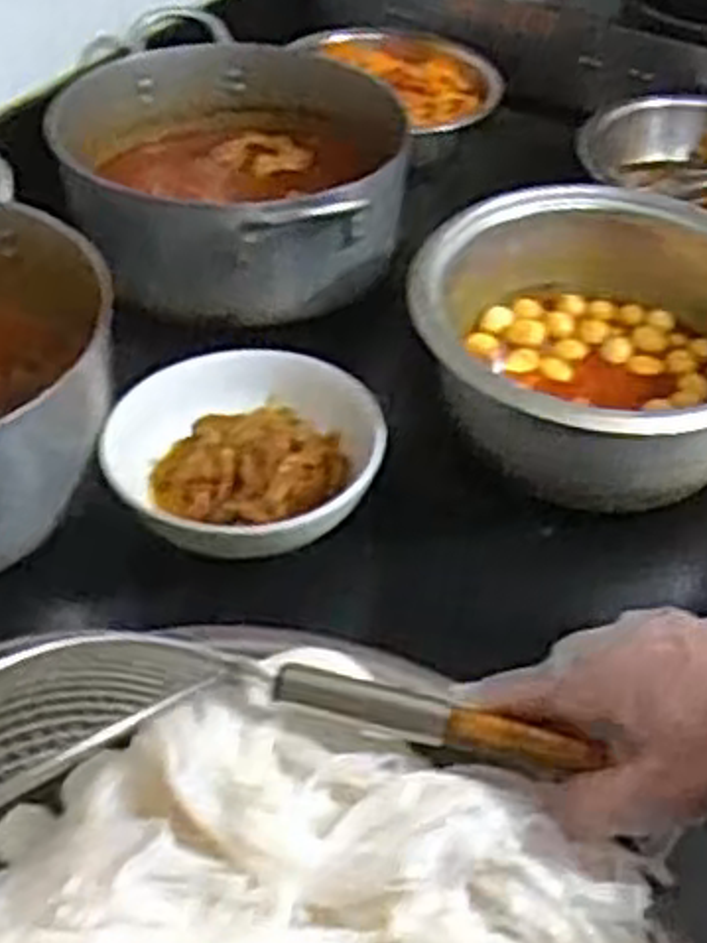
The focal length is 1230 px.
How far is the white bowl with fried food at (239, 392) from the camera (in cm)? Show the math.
Opposite edges: (97, 454), (385, 454)
Real span ≈ 18.7 cm
Span in pixels = 385 - 97 = 288 px
Distance from the camera = focal length × real span / span in pixels = 1230 × 18.7 / 288 = 79.9 cm
